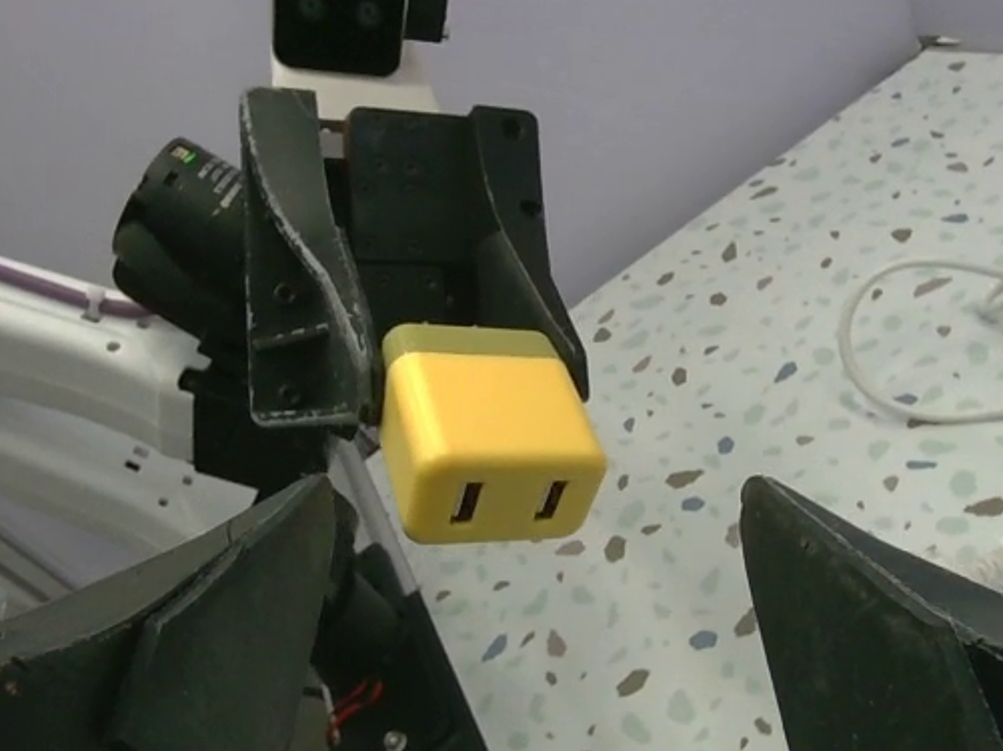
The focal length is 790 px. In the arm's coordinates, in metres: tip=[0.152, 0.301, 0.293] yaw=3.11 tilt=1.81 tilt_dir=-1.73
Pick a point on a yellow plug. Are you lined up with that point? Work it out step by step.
Yellow plug: at (489, 441)
Going straight down, the gripper lands at: (534, 497)
Offset right in the image ≈ -0.003 m
Offset up in the image ≈ 0.005 m
Image right, in the arm's axes = (cos(yaw), sin(yaw)) = (cos(3.11), sin(3.11)) = (-1.000, 0.032)
Image up, in the arm's axes = (-sin(yaw), cos(yaw)) = (-0.032, -1.000)
Move = offset right × image right + offset up × image up = -0.003 × (-1.000, 0.032) + 0.005 × (-0.032, -1.000) = (0.003, -0.005) m
Target = tip + move = (0.152, 0.301) + (0.003, -0.005) = (0.155, 0.296) m
Length of the move = √(0.003² + (-0.005)²) = 0.006 m
Lined up (within 0.02 m)? 0.006 < 0.02, so yes
